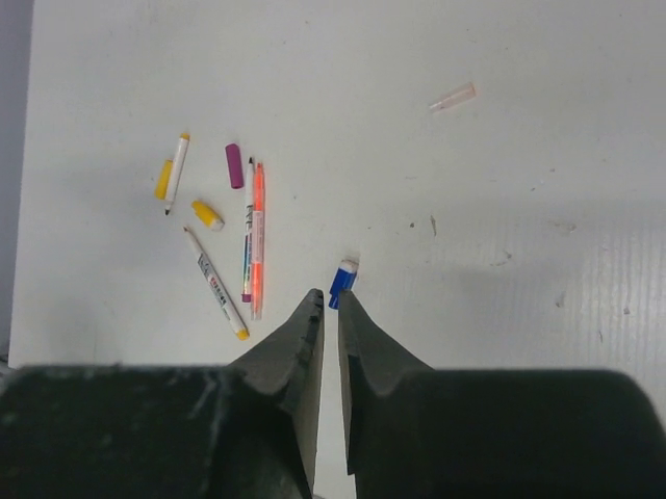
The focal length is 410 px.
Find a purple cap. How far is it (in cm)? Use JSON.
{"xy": [232, 150], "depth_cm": 38.4}
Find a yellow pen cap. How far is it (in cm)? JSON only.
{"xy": [204, 212], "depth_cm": 39.6}
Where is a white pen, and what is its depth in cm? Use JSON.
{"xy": [206, 267], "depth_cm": 39.9}
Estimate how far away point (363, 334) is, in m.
0.101
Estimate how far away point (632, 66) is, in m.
0.246
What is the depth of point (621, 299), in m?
0.245
